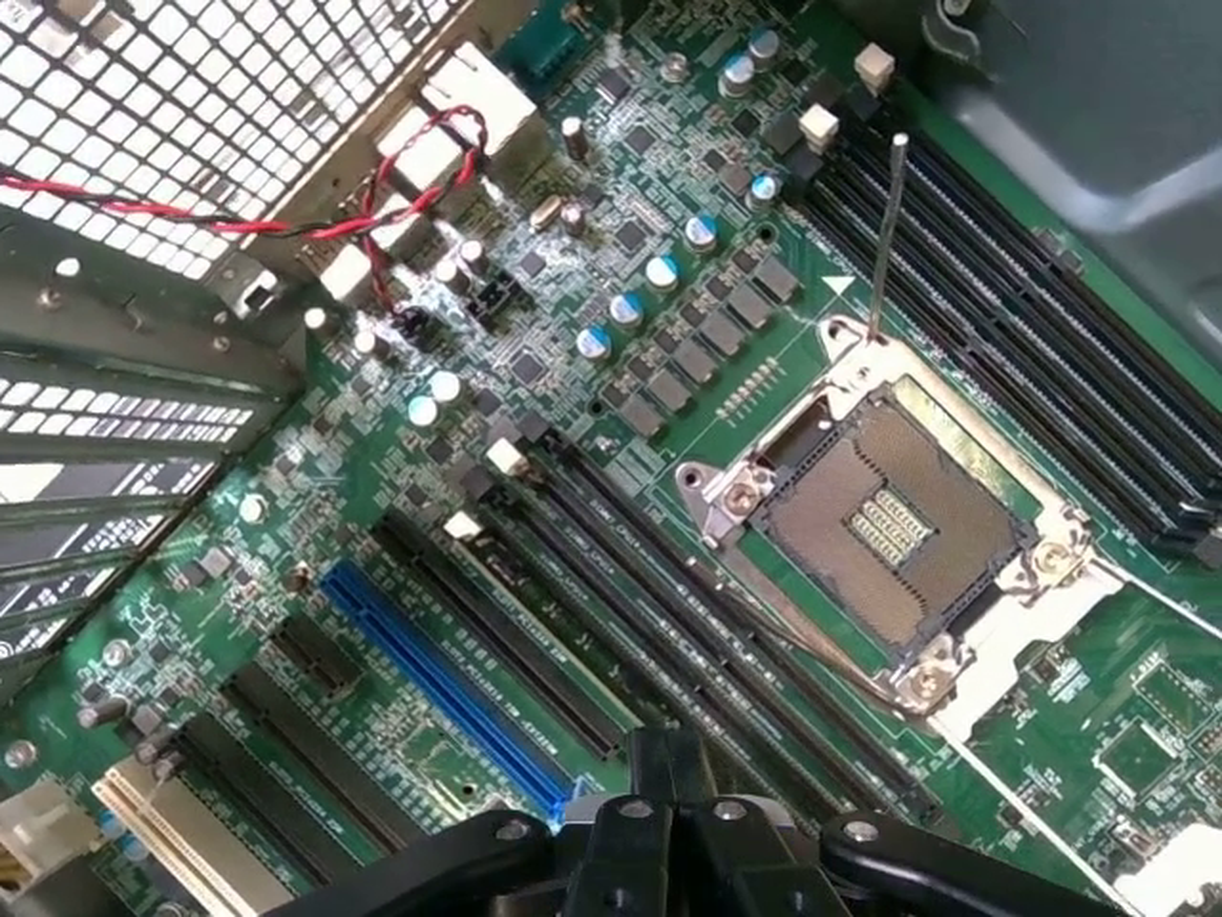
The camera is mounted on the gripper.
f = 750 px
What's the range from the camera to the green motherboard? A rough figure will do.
0.21 m.
